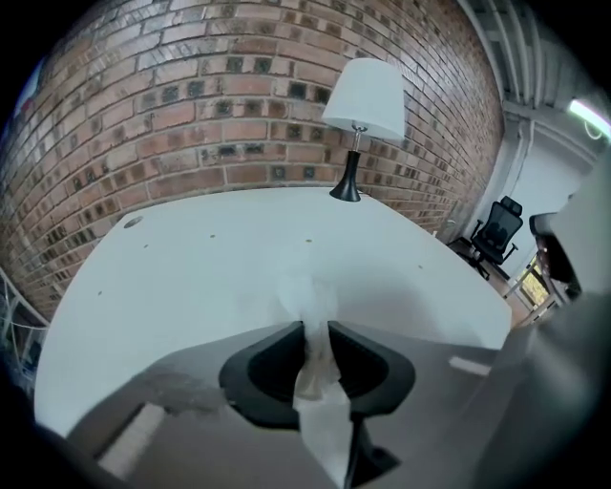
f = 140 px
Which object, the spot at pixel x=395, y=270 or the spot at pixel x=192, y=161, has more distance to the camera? the spot at pixel x=192, y=161
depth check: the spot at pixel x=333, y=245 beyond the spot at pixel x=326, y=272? yes
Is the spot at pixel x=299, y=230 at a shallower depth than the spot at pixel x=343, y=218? yes
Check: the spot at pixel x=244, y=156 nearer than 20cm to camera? no
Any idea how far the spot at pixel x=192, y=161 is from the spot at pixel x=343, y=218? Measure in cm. 41.9cm
